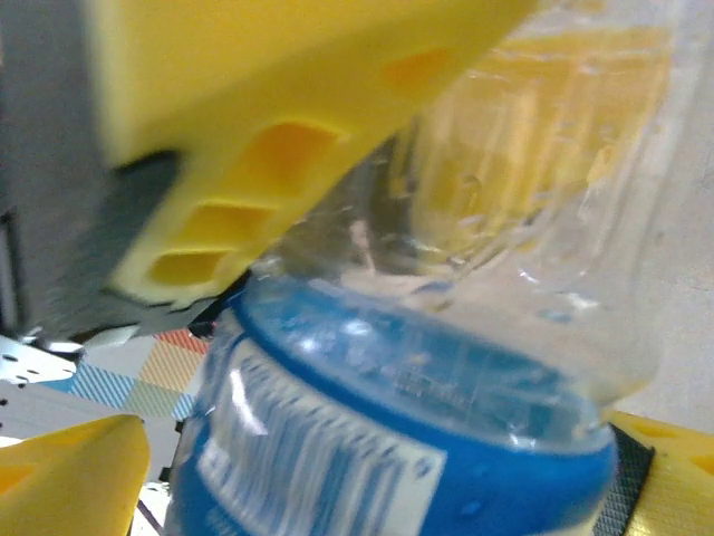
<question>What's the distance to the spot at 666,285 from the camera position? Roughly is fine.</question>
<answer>Roughly 26 cm</answer>
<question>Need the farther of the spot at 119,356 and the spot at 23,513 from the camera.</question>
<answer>The spot at 119,356</answer>
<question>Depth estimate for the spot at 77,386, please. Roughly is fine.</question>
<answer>Roughly 70 cm</answer>
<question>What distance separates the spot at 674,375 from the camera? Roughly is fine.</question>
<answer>Roughly 23 cm</answer>
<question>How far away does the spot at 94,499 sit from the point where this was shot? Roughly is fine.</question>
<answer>Roughly 8 cm</answer>
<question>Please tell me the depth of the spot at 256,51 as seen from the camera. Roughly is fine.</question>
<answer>Roughly 3 cm</answer>
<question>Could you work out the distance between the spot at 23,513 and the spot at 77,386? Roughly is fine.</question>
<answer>Roughly 77 cm</answer>
